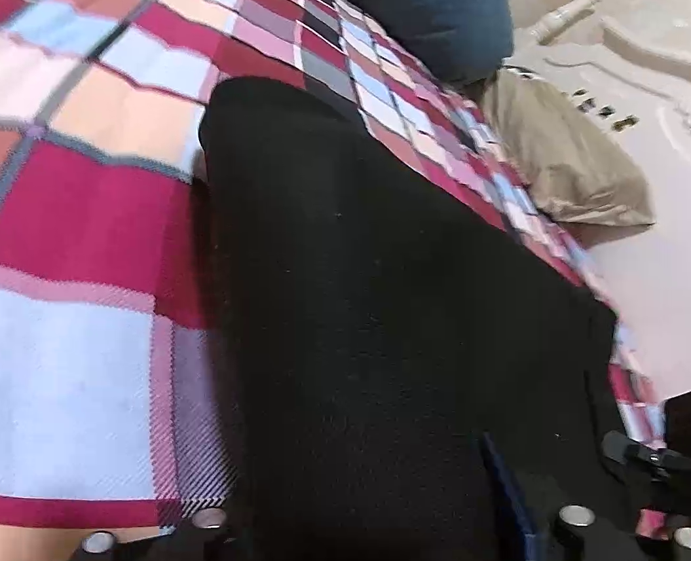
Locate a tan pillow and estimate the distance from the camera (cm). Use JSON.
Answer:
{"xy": [565, 160], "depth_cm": 63.2}

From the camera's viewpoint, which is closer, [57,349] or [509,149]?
[57,349]

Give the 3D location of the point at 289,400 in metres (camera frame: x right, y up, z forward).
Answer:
(-0.014, -0.029, 0.093)

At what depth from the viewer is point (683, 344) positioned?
57.8 cm

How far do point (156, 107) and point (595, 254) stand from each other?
0.906 metres

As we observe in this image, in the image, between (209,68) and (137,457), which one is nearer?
(137,457)

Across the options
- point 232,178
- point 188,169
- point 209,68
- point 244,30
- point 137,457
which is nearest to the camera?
point 137,457

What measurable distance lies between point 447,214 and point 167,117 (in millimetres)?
139

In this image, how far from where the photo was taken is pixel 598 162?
0.671 m

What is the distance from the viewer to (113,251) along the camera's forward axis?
115 mm

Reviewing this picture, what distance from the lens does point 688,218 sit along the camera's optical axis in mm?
627

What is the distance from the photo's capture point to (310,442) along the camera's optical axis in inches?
3.48

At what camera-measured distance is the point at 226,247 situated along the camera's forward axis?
4.50 inches

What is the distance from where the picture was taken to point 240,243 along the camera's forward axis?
0.112 m

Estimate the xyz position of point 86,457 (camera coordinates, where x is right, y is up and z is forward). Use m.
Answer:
(-0.067, -0.041, 0.079)

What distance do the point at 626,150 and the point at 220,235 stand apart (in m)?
1.035

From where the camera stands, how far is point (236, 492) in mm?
101

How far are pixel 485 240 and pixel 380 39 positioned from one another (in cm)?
54.6
